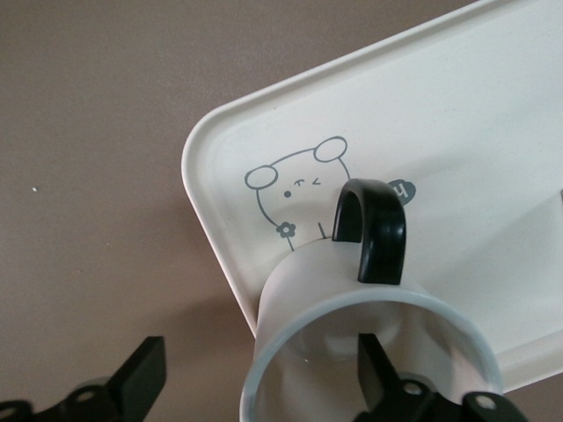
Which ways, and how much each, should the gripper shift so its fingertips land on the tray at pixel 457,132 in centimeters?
For the tool tip to get to the tray at pixel 457,132, move it 11 centimeters right, 11 centimeters up and 3 centimeters forward.

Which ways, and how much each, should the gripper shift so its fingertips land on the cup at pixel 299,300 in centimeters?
For the tool tip to get to the cup at pixel 299,300, move it 2 centimeters right, 3 centimeters up and 3 centimeters back.

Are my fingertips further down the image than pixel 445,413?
No.

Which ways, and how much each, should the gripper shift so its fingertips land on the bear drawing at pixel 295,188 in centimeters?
For the tool tip to get to the bear drawing at pixel 295,188, move it 2 centimeters right, 7 centimeters up and 3 centimeters forward.

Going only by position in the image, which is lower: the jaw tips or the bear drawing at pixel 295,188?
The jaw tips are lower in the image.

